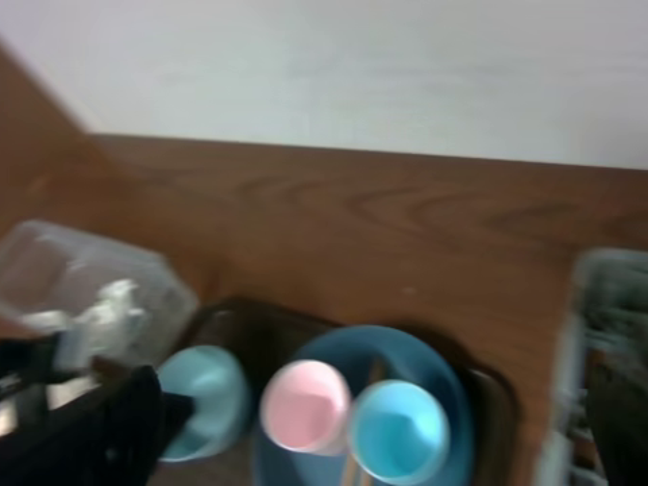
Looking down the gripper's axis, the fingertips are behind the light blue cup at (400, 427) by 23.9 centimetres.
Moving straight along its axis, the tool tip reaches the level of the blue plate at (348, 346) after 30.5 centimetres.
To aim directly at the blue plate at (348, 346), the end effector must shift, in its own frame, down.
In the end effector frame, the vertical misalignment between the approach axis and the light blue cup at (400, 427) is 26.9 centimetres down.
